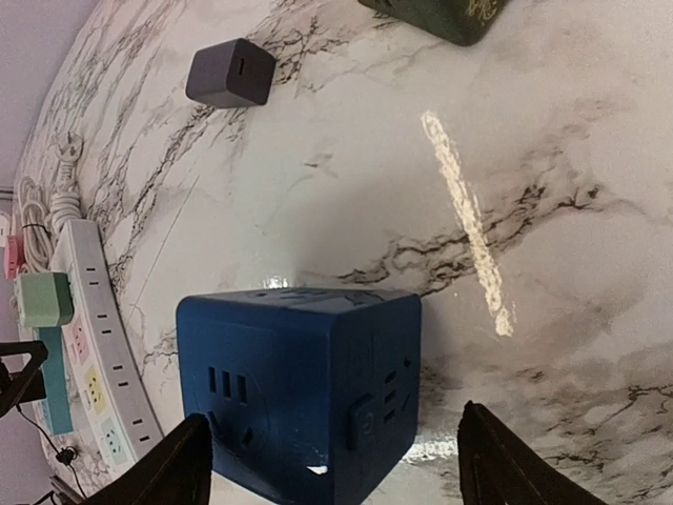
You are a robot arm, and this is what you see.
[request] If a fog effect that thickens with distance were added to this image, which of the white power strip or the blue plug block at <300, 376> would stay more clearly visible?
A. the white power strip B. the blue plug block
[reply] B
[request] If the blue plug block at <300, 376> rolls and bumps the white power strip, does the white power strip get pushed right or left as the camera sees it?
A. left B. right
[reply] A
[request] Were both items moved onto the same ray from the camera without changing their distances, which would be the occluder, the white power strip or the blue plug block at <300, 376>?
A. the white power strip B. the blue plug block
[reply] B
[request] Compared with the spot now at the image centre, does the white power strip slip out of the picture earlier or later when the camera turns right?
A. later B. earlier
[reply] B
